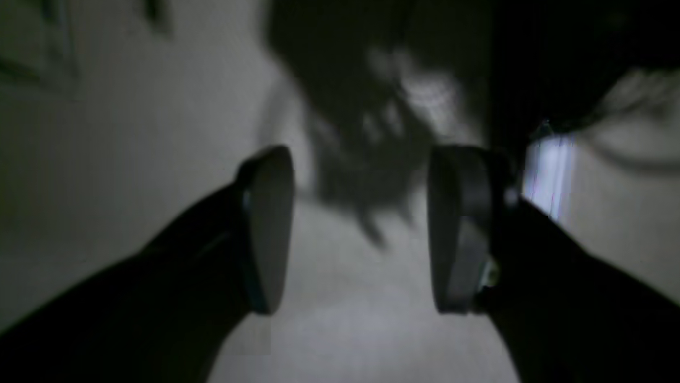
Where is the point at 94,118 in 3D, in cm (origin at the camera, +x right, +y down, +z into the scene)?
(-14.7, -4.3, 24.8)

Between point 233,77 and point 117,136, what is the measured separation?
82 millimetres

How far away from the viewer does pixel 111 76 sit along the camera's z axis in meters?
0.24

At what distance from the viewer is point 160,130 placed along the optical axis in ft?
0.80

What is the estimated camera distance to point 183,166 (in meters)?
0.25

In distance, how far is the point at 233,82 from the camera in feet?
0.76

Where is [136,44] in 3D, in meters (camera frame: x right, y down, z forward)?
(-0.115, -0.083, 0.234)

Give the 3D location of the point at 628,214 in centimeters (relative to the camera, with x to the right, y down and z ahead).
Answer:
(16.2, 1.3, 20.7)

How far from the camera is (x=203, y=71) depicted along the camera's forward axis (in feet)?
0.76

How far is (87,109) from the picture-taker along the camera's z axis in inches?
9.75

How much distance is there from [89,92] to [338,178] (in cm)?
15.7

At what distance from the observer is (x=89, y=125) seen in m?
0.25

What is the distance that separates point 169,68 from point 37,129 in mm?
99

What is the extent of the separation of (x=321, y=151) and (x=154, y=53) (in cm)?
11.0

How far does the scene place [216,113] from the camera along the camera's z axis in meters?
0.24

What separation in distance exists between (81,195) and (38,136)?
0.04 meters

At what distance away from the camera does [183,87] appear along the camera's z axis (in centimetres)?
23.6
